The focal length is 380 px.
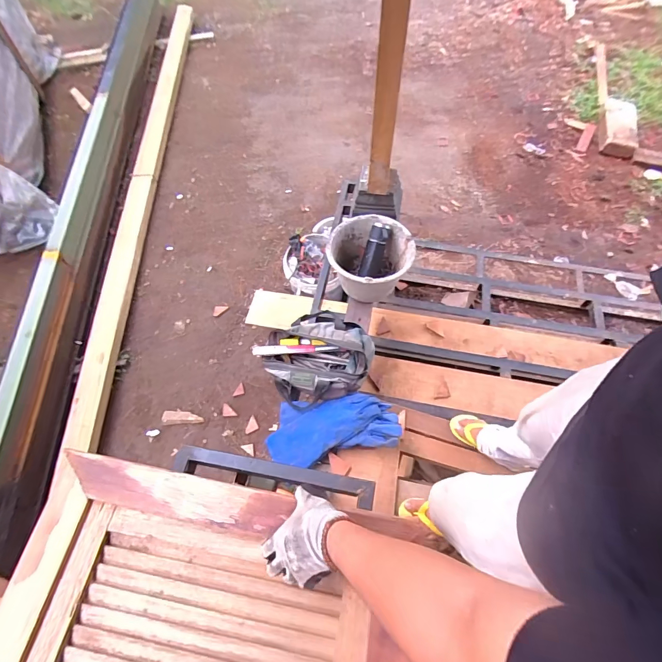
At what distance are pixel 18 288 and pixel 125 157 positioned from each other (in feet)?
3.262

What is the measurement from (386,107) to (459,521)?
1.075 meters

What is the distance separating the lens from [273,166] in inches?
98.11

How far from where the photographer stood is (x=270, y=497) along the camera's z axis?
22.66 inches

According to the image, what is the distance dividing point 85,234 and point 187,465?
5.963ft

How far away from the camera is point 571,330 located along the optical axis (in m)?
1.761

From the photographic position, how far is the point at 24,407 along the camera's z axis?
167.5 cm

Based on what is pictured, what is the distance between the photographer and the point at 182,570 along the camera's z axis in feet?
1.892

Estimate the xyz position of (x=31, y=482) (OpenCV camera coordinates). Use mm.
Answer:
(-1273, 645, 1602)

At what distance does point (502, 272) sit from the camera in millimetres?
2145

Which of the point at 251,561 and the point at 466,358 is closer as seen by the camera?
the point at 251,561

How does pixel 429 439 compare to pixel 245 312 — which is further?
pixel 245 312

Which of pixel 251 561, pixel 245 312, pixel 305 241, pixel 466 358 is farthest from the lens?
pixel 245 312

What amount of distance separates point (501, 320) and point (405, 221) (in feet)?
3.005

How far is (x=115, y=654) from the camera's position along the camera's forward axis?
53.2 centimetres

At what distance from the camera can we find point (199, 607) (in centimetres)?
55.4

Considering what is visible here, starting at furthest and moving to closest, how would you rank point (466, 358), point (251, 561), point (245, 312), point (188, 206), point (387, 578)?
point (188, 206)
point (245, 312)
point (466, 358)
point (251, 561)
point (387, 578)

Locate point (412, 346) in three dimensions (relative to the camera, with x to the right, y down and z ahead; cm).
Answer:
(33.5, 6.3, 155.3)

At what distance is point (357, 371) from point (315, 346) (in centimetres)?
16.2

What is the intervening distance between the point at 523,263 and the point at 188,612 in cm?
223.1

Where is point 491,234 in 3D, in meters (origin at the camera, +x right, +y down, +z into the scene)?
(0.969, -0.582, 2.275)

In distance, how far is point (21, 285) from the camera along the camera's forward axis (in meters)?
2.065

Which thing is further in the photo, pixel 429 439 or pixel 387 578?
pixel 429 439
